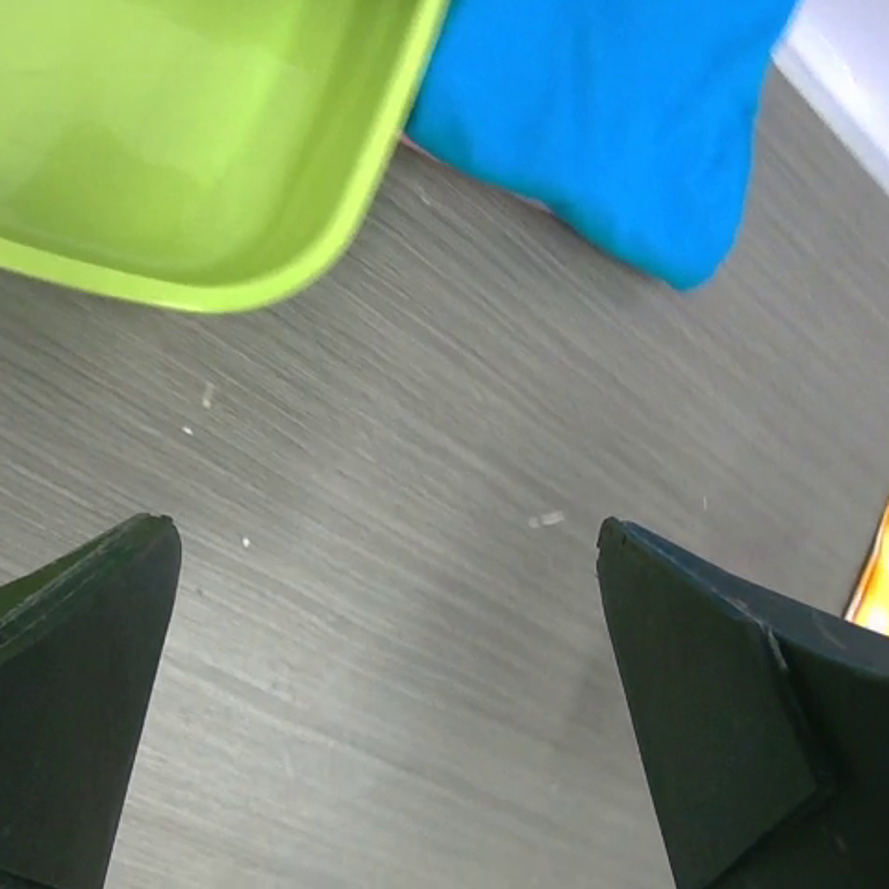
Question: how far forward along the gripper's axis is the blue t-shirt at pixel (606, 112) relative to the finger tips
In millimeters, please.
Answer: Roughly 239 millimeters.

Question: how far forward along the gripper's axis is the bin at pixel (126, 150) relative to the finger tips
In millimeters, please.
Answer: Roughly 209 millimeters.

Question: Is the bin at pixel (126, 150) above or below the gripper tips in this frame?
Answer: Above.

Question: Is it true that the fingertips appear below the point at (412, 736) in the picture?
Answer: No.

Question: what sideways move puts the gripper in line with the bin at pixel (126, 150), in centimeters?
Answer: 11.1 centimeters left.

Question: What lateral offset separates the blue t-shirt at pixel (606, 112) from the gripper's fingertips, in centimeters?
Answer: 9.6 centimeters right.

